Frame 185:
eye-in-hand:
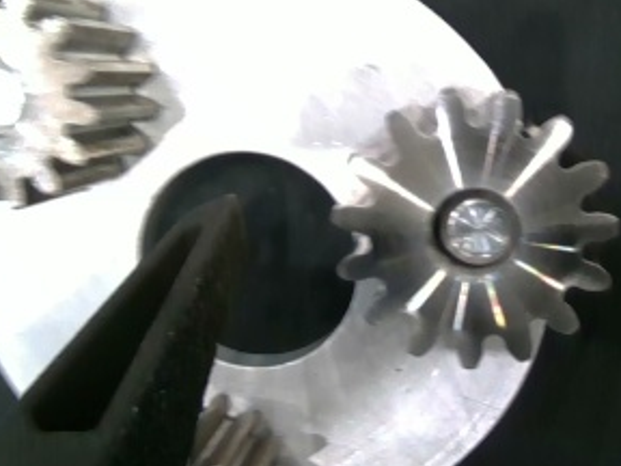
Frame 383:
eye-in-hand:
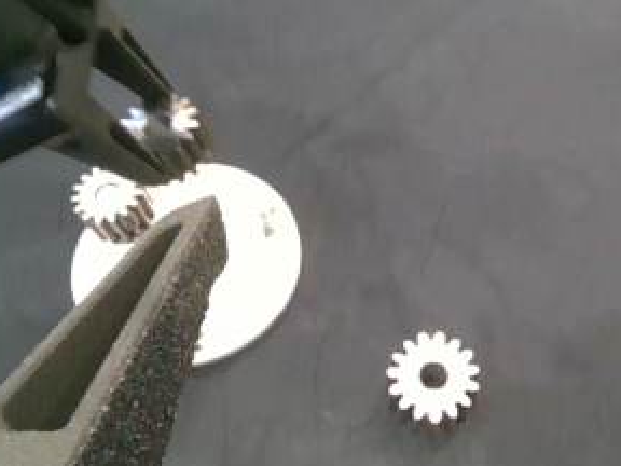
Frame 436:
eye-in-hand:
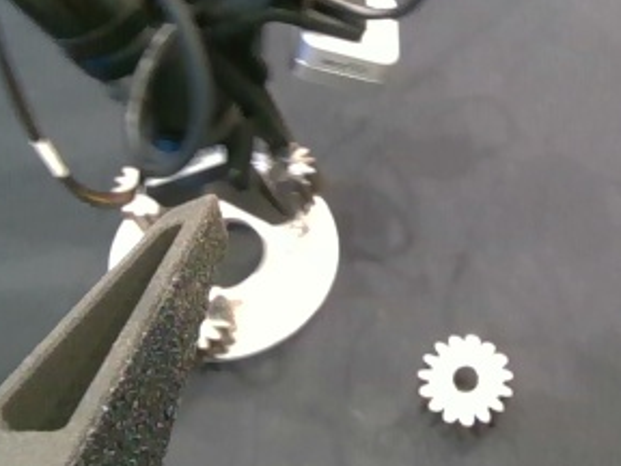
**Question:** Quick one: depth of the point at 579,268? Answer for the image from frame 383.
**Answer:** ~0.422 m

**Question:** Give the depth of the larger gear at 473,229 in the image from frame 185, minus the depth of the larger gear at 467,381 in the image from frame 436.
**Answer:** -0.281 m

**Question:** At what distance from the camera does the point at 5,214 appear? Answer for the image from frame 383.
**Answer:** ~0.491 m

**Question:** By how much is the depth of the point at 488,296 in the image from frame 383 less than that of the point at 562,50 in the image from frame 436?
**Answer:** 0.088 m

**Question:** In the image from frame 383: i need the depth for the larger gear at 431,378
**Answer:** ~0.396 m

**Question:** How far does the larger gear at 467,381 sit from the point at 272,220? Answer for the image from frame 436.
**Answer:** ~0.143 m

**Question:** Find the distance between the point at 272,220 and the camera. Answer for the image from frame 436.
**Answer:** ~0.400 m

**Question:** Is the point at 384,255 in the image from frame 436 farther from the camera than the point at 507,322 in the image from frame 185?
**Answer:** yes

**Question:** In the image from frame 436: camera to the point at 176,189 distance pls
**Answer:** ~0.378 m

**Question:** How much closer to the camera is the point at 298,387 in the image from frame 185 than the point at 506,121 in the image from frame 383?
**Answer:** 0.312 m

